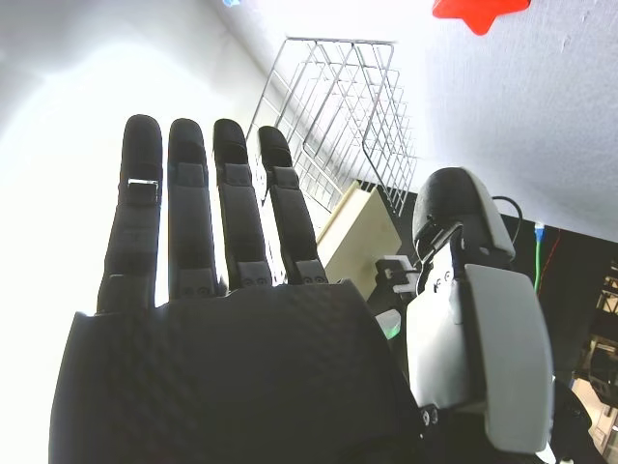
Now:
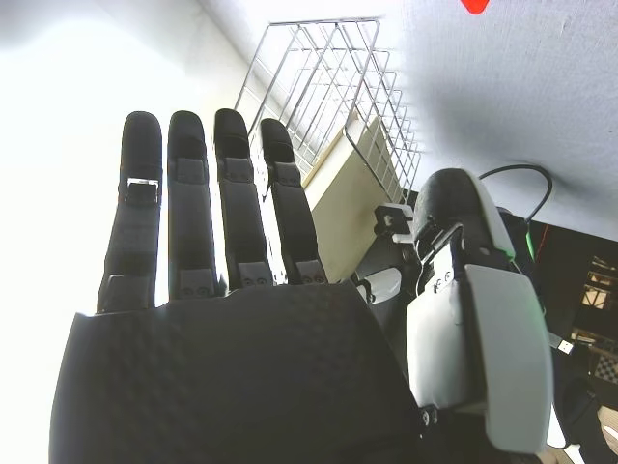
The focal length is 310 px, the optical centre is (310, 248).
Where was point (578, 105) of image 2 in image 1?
[583, 116]
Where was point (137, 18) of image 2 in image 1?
[169, 41]
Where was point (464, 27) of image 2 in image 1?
[471, 46]
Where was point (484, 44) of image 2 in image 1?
[490, 61]
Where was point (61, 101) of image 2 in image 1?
[103, 118]
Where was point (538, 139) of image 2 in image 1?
[545, 147]
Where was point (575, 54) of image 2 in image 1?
[576, 69]
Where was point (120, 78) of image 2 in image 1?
[153, 96]
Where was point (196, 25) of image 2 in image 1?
[221, 45]
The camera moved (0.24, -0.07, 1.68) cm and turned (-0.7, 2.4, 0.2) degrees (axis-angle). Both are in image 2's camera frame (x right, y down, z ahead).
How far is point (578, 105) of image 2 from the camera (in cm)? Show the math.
In image 1: (583, 116)
Lens distortion: too large to triangulate
Estimated depth ≈ 20.6 cm
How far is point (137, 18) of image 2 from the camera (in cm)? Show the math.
In image 1: (169, 41)
Lens distortion: too large to triangulate
Estimated depth ≈ 19.9 cm
